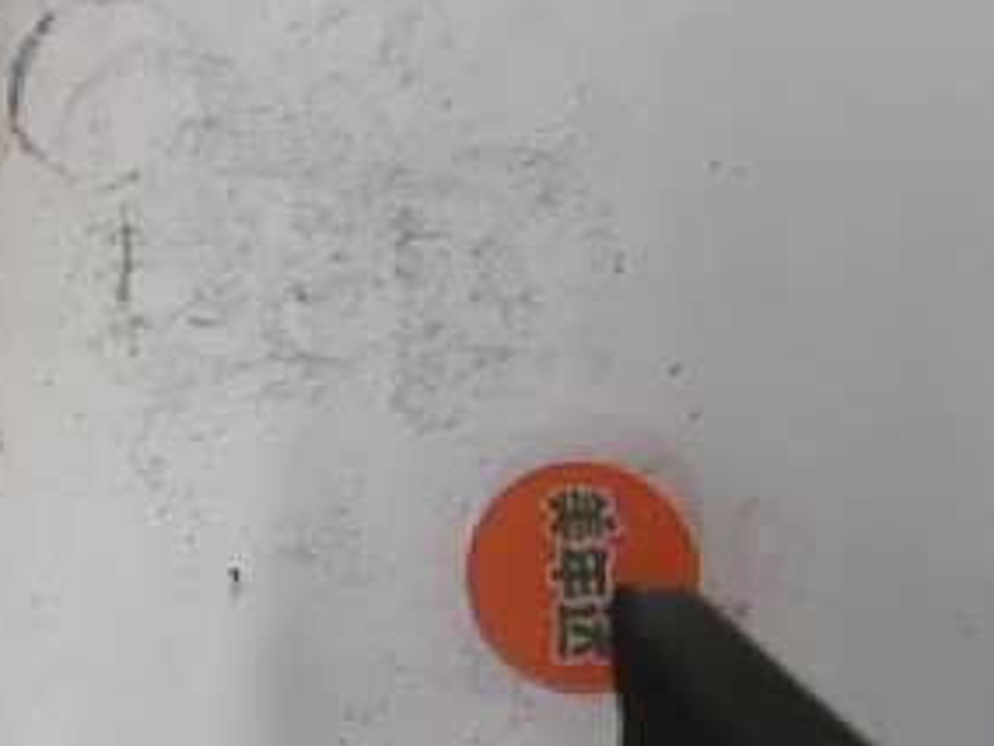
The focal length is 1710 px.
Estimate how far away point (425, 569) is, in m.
0.23
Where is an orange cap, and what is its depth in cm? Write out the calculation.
Position in the image: (572, 537)
Edges: (501, 657), (646, 482)
Span in the image = sqrt((646 - 501)**2 + (657 - 482)**2) = 227 px
Real span ~ 2.8 cm
Distance from the camera = focal length * real span / span in the image = 1710 * 2.8 / 227 = 21.1 cm
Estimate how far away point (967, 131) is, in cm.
22.5
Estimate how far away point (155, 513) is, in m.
0.24
